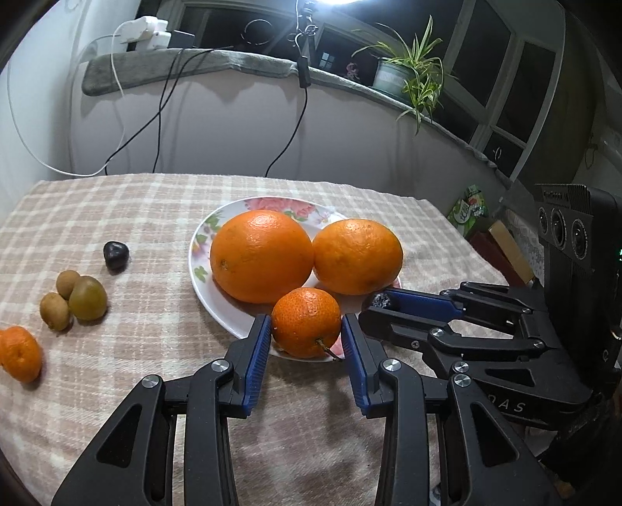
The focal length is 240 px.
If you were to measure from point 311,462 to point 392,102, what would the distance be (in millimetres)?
624

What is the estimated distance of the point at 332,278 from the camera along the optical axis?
0.548 ft

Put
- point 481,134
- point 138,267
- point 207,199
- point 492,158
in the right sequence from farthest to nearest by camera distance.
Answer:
point 492,158 > point 481,134 > point 207,199 > point 138,267

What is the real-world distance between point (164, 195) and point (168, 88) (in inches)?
10.07

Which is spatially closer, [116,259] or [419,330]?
[419,330]

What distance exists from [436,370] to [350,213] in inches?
10.80

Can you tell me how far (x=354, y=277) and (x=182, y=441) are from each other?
15.1cm

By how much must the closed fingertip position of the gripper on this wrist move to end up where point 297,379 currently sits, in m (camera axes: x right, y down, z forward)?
(-0.005, 0.044, 0.012)

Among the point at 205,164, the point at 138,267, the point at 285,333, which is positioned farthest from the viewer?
the point at 205,164

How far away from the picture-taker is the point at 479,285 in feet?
0.482

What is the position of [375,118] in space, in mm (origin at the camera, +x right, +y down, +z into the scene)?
(162, -325, 474)

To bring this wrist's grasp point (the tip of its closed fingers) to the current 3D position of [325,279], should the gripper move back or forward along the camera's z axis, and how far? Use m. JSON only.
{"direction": "forward", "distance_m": 0.041}

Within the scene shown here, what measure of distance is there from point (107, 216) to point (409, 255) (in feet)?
1.220

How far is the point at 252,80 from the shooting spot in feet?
1.142

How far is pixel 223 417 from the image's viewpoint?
0.061m

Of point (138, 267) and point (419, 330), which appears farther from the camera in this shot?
point (138, 267)

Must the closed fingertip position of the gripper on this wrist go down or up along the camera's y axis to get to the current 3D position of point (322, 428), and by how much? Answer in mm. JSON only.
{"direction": "down", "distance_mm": 70}

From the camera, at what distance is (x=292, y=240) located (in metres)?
0.147

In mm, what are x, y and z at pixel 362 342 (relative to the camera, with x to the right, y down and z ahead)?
(23, 35, 93)

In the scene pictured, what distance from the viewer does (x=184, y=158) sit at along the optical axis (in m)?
0.416

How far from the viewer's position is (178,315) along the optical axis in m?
0.151

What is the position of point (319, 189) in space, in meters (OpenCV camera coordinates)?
(0.020, -0.108, 0.367)

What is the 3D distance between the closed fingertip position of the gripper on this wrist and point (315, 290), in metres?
0.023

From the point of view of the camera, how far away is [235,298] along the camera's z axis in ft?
0.503

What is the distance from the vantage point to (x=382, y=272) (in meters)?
0.161

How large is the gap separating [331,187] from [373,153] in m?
0.246

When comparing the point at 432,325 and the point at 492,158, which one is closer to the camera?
the point at 432,325
